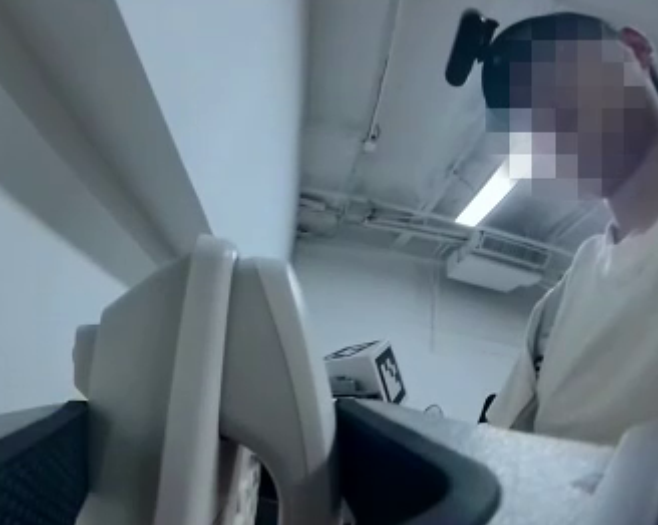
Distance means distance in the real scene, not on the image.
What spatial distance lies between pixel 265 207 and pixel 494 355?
11.296 ft

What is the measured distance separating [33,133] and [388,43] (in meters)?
1.983

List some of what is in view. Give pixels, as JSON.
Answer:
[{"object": "telephone", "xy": [201, 501]}]

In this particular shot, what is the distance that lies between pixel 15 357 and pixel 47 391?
0.376 ft

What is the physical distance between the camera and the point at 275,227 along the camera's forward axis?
5.667ft

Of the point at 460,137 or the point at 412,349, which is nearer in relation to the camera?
the point at 460,137

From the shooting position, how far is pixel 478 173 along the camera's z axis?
276.1 cm

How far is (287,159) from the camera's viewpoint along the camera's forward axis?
1696mm

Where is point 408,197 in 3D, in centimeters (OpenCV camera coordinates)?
(82.1, -65.3, 317.0)

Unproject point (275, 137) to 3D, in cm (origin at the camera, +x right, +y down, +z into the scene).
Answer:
(-19.5, -51.1, 116.8)

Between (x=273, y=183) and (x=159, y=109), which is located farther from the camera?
(x=273, y=183)

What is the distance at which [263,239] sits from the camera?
1.355m

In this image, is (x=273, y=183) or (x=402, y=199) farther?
(x=402, y=199)

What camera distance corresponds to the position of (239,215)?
82.7cm

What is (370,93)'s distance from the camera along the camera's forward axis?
2.017 meters

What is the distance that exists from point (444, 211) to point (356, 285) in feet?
4.149

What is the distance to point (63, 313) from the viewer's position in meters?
0.374

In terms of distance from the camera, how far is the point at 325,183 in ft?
9.730
